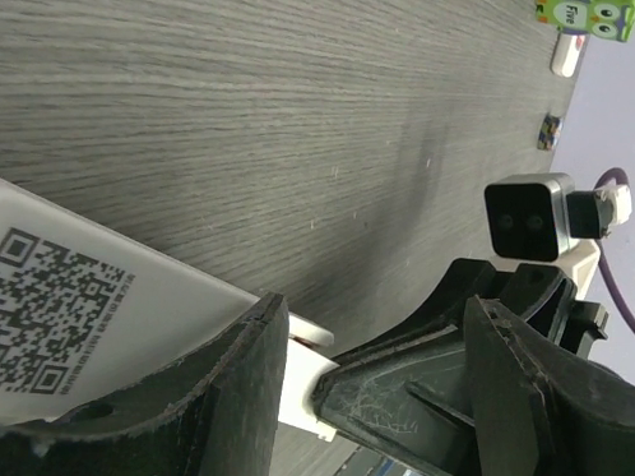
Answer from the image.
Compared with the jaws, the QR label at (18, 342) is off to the left.
